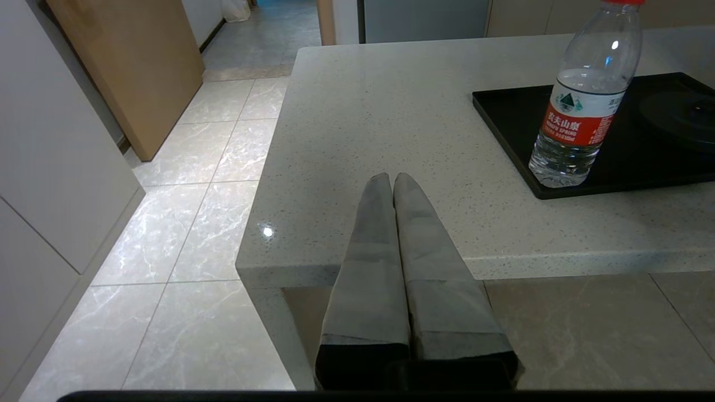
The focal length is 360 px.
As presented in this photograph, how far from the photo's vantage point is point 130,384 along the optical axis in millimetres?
1144

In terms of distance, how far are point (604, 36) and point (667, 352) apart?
118.7 cm

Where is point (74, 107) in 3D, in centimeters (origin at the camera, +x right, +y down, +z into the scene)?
(-111.2, -38.1, 142.3)

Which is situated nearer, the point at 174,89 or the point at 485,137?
the point at 485,137

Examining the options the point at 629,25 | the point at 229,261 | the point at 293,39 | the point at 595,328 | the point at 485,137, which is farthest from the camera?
the point at 293,39

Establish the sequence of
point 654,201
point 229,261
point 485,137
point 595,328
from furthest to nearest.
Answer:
point 229,261 → point 595,328 → point 485,137 → point 654,201

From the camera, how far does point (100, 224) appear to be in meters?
1.53

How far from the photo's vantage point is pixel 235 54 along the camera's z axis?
3.27 m

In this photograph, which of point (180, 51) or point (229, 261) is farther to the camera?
point (180, 51)

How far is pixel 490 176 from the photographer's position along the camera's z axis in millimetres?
477

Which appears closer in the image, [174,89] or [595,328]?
[595,328]

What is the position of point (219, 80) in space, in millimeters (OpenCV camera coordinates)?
(-1086, -979, 2870)

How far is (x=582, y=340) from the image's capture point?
1122mm

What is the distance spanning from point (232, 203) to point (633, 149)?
1.61 metres

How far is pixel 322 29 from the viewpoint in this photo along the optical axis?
2.51 m

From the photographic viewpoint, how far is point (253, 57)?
319.9 centimetres

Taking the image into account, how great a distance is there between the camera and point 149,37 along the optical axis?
2.12 meters

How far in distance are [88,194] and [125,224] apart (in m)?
0.25

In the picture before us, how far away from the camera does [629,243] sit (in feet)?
1.25

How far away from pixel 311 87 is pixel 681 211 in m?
0.59

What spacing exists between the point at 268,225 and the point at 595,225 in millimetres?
374

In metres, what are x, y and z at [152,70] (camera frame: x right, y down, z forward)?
(-1.211, -0.793, 2.145)

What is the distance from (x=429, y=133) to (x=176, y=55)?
2.47 meters
